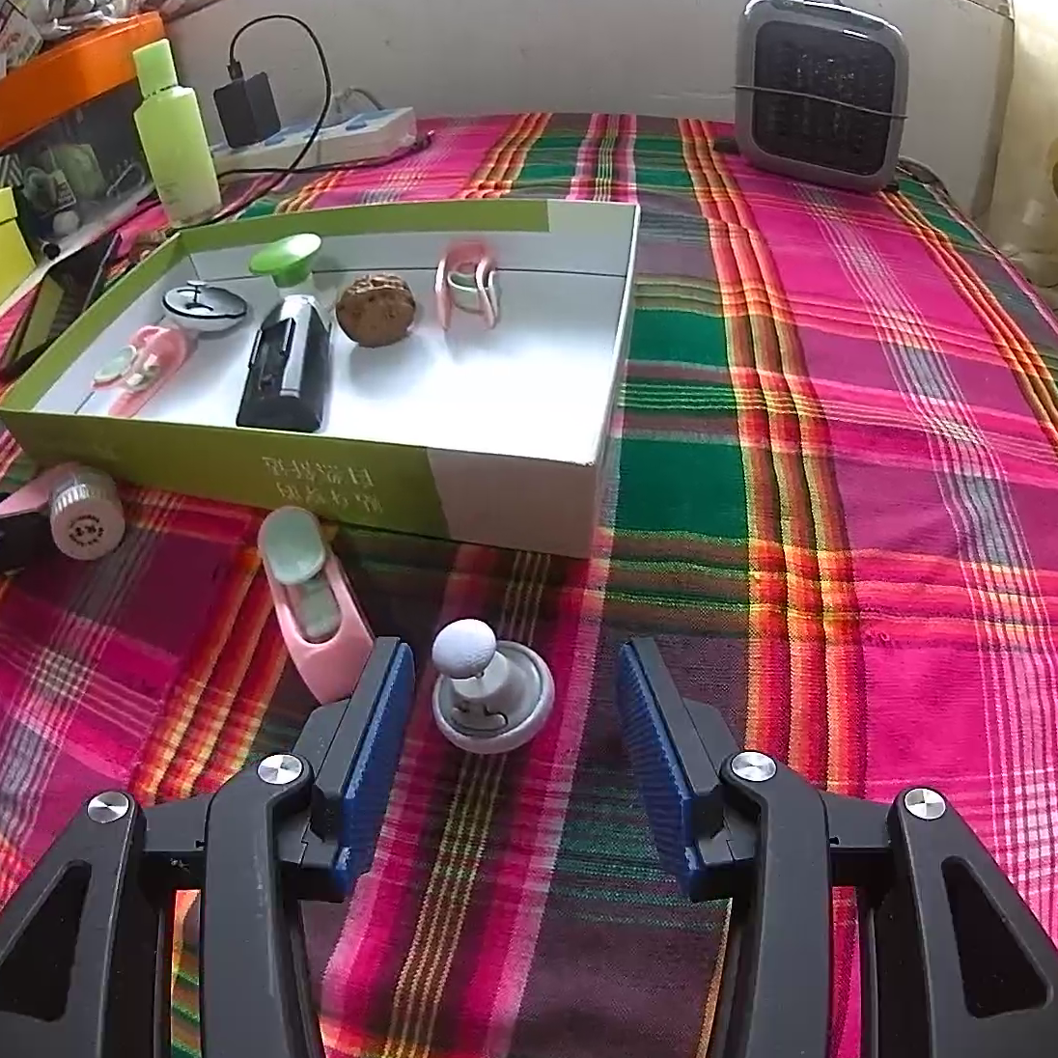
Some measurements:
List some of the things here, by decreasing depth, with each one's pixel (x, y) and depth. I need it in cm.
1. white power strip: [367, 136], 39.3 cm
2. green bottle: [169, 122], 31.0 cm
3. pink plastic clip: [466, 277], 22.1 cm
4. pink plastic clip: [153, 354], 21.1 cm
5. green and white box: [500, 436], 18.2 cm
6. pink plastic clip: [326, 636], 12.5 cm
7. white round knob: [465, 648], 10.6 cm

